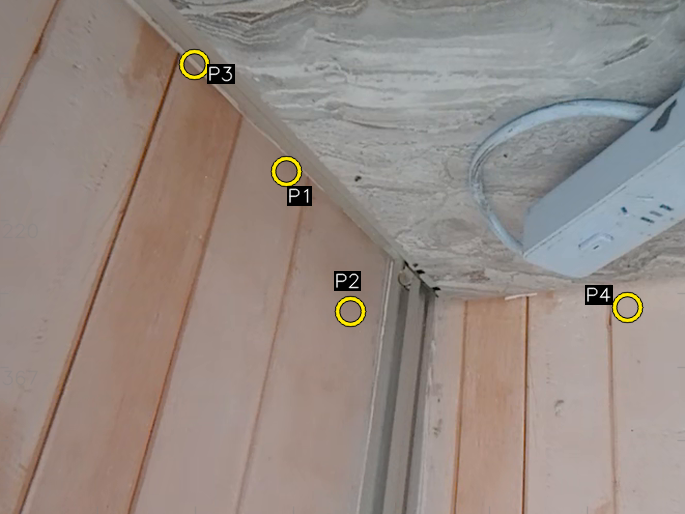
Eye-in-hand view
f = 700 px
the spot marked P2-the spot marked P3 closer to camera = The spot marked P3.
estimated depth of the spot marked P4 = 0.488 metres.
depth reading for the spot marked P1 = 0.470 metres.
